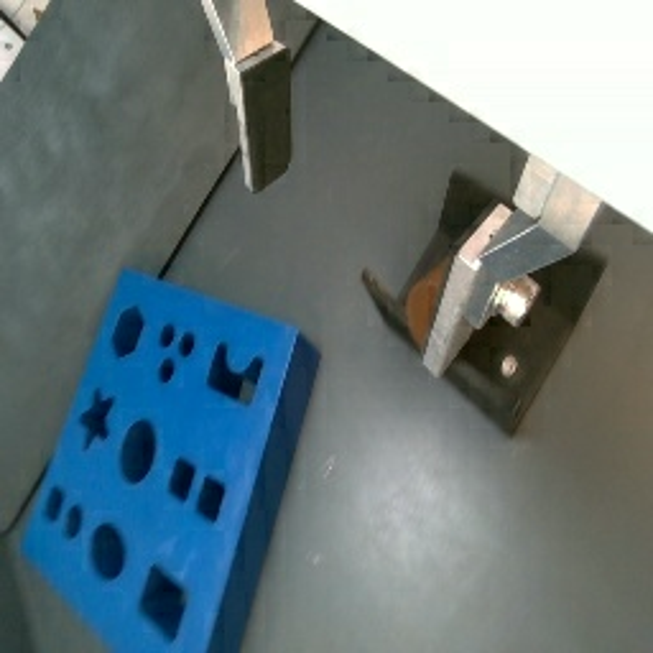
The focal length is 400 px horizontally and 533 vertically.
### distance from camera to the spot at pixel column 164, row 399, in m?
0.358

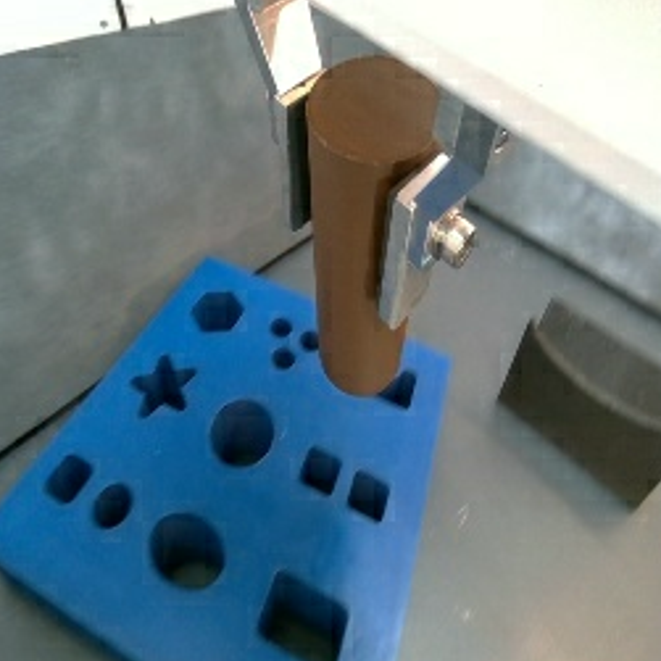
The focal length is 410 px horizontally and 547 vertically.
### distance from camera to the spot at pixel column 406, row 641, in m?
0.257

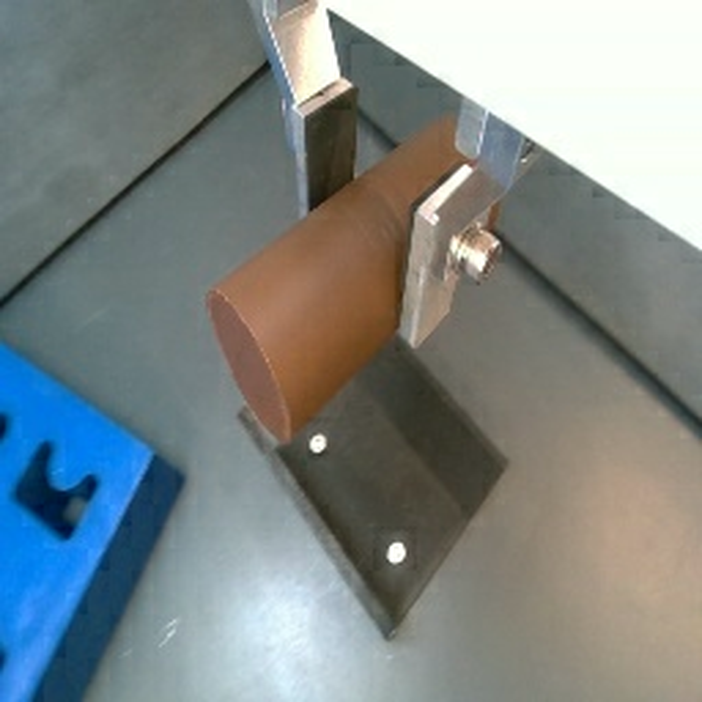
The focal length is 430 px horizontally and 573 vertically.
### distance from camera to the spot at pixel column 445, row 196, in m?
0.116

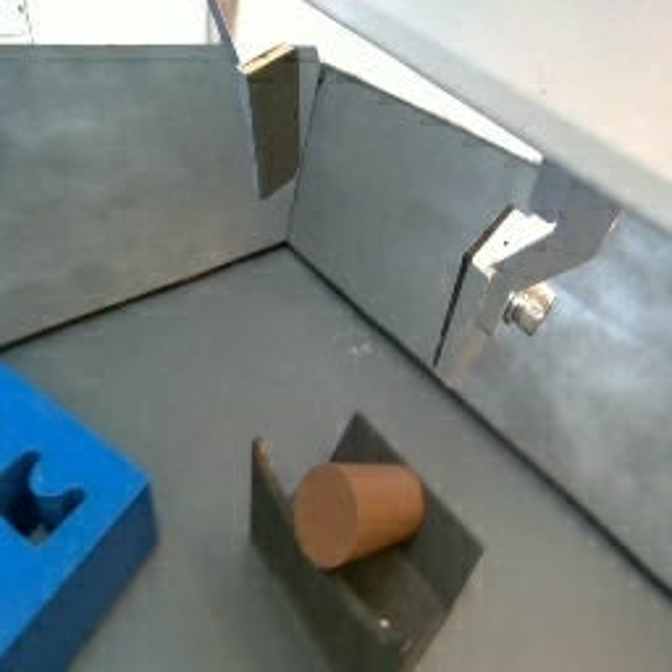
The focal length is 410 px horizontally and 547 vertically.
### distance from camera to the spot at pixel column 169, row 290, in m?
0.464

